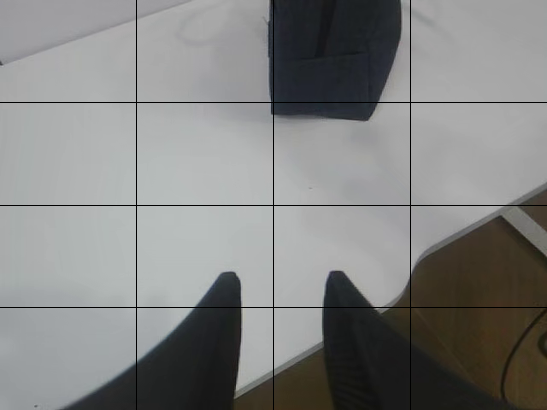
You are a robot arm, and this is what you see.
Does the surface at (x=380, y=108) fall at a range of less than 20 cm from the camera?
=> no
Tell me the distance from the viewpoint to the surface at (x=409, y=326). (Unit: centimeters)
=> 104.8 cm
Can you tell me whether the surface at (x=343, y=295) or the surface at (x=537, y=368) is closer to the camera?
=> the surface at (x=343, y=295)
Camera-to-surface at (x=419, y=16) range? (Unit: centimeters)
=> 63.1 cm
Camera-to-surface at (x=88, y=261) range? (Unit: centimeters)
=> 42.5 cm
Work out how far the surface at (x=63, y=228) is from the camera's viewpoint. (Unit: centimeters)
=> 45.3 cm
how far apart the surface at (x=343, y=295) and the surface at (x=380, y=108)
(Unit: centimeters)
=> 45.2 cm
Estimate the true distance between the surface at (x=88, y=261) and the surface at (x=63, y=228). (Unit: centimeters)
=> 5.7 cm
